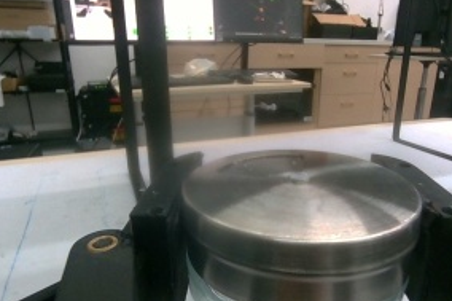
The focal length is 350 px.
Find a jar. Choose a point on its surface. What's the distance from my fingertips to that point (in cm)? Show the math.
Where the fingertips would meet: at (280, 180), depth ≈ 11.4 cm
Jar: at (303, 215), depth ≈ 7.1 cm
Forward = object depth − fingertip depth = 7.1 − 11.4 = -4.3 cm
Right of the fingertips ≈ 0.1 cm
Down from the fingertips ≈ 0.5 cm
Straight-line distance = √(forward² + right² + down²) = √((-4.3)² + 0.1² + 0.5²) = 4.3 cm
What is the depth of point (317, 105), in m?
2.947
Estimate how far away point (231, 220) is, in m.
0.069
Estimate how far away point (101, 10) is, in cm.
133.8
